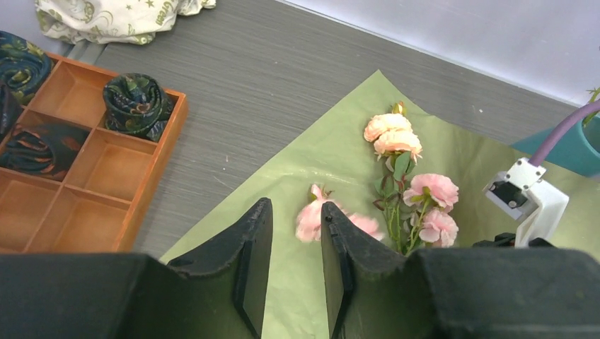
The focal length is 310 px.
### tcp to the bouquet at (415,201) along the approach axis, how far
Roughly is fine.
7 inches

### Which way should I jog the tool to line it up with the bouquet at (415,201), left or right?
Right

